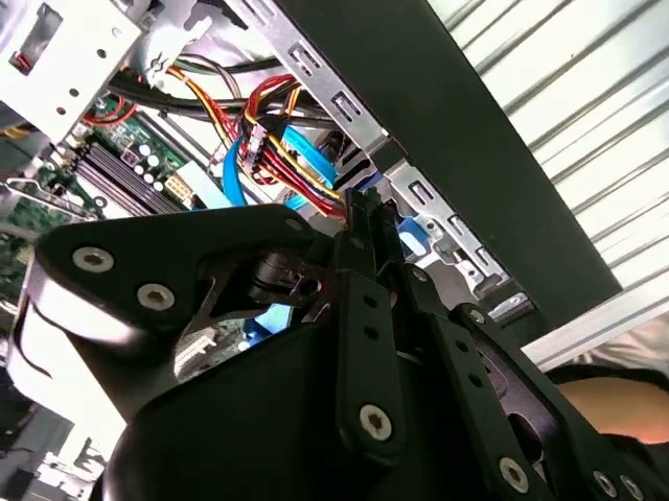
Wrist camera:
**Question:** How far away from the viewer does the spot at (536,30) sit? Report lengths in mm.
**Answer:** 291 mm

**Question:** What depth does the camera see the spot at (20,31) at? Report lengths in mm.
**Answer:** 145 mm

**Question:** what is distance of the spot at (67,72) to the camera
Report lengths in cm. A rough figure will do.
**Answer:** 15 cm

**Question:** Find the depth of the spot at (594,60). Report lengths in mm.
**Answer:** 302 mm

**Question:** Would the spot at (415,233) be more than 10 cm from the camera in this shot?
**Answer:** Yes

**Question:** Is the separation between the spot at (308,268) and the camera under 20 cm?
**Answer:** Yes

